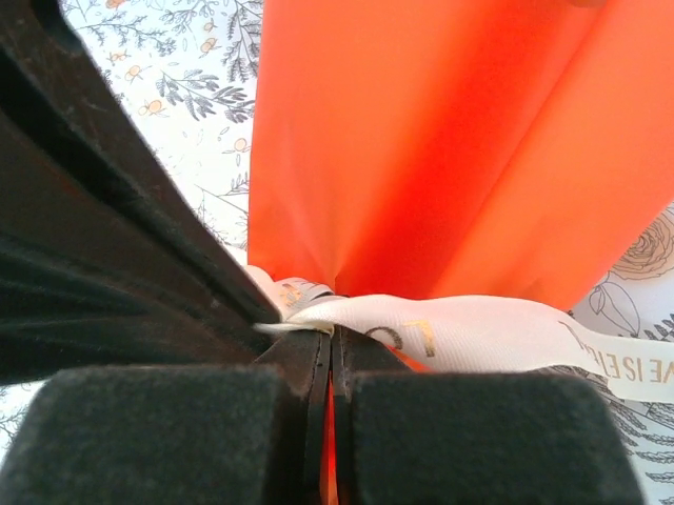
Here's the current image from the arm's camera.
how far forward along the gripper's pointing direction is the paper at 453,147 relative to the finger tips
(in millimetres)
51 millimetres ahead.
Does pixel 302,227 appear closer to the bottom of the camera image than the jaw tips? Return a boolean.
False.
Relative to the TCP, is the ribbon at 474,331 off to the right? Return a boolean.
True
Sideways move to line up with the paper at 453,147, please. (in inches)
From here, 1.8 inches to the right.
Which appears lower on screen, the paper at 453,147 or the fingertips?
The fingertips are lower in the 2D image.
